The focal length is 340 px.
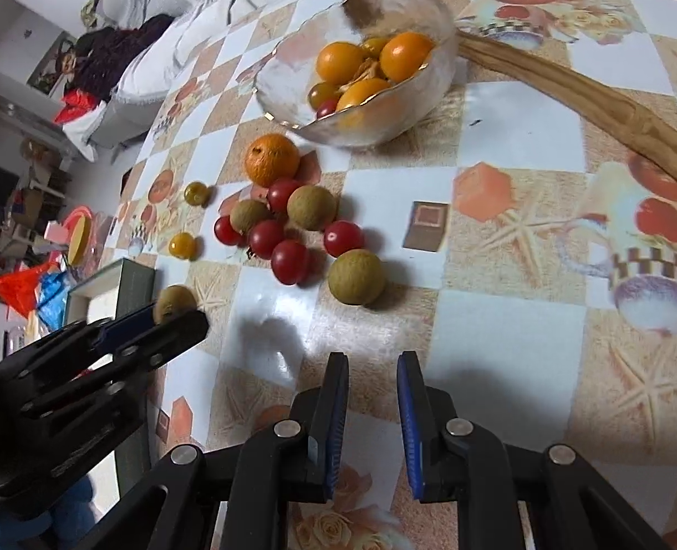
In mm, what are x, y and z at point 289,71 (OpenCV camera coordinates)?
(-37, -139, 203)

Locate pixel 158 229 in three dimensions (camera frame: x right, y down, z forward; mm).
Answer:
(-183, -46, 308)

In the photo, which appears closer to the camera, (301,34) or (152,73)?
(301,34)

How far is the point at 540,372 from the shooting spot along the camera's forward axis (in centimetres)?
11.5

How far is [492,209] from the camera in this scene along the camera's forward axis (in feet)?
0.47

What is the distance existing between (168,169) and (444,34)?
1.017ft

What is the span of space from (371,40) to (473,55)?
69mm

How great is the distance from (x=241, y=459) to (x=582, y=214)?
0.510 ft

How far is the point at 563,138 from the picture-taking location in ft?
0.43

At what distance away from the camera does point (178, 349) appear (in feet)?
0.50

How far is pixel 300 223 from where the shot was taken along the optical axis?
0.18 metres

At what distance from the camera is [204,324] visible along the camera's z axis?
0.550 ft

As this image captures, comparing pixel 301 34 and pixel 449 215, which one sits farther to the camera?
pixel 301 34

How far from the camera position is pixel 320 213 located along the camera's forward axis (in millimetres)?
176

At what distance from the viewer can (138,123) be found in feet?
5.16

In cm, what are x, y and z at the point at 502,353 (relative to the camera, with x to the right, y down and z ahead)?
(6.7, 3.3, 12.6)

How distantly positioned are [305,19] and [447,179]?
0.27 meters

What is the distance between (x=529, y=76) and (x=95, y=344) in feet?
0.92

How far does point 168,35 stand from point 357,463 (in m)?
1.62

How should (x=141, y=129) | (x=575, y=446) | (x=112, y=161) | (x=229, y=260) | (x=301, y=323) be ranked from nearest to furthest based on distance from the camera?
(x=575, y=446) < (x=301, y=323) < (x=229, y=260) < (x=141, y=129) < (x=112, y=161)

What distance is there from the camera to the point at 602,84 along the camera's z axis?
11.7cm

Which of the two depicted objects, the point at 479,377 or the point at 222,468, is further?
the point at 479,377

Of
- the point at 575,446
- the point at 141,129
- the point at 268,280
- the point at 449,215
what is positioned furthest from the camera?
the point at 141,129
